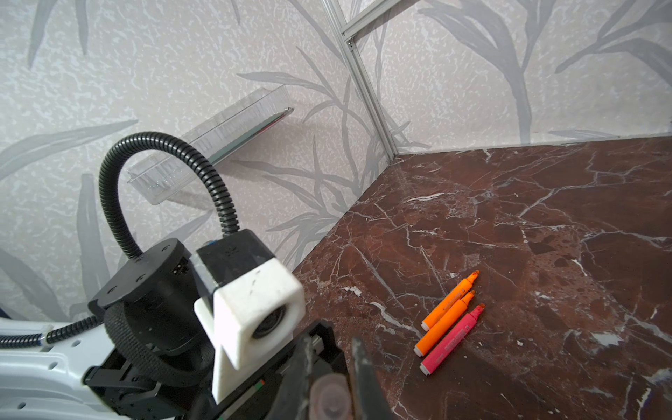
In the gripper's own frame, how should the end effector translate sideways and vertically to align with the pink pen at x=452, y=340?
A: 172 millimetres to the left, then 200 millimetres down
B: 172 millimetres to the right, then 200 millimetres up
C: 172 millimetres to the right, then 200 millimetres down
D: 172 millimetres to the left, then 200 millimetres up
C

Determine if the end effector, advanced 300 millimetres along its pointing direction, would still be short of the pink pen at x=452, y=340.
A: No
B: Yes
A

